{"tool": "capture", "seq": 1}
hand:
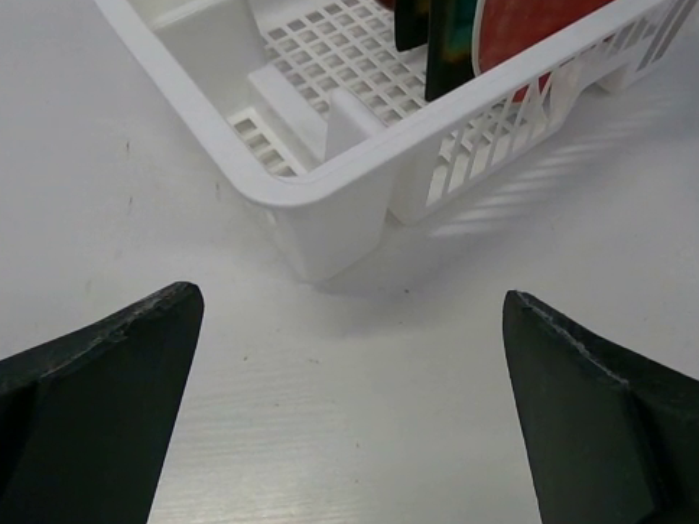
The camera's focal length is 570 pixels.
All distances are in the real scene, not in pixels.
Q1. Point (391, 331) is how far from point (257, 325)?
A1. I get 0.086 m.

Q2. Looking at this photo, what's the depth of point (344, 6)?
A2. It's roughly 0.510 m from the lens.

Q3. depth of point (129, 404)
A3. Depth: 0.111 m.

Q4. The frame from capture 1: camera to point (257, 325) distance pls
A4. Around 0.371 m.

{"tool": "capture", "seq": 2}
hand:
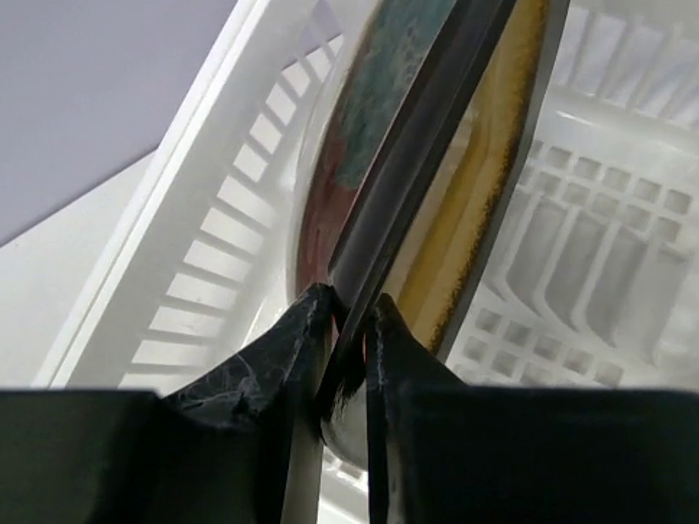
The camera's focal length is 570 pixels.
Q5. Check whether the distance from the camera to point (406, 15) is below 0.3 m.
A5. Yes

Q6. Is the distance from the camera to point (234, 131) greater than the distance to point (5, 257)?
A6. No

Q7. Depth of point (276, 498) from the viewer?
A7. Roughly 0.075 m.

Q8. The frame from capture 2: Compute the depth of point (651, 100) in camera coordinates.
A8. Depth: 0.329 m.

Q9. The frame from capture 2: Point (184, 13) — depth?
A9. I'd estimate 0.349 m.

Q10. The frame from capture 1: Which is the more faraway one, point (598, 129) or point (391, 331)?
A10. Point (598, 129) is further away.

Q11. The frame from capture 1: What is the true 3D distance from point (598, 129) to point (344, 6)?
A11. Somewhere around 0.251 m.

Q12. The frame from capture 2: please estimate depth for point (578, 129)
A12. Close to 0.368 m.

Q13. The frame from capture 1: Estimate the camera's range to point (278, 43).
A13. Its depth is about 0.488 m.

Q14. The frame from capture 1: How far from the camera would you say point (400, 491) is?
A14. Close to 0.320 m.

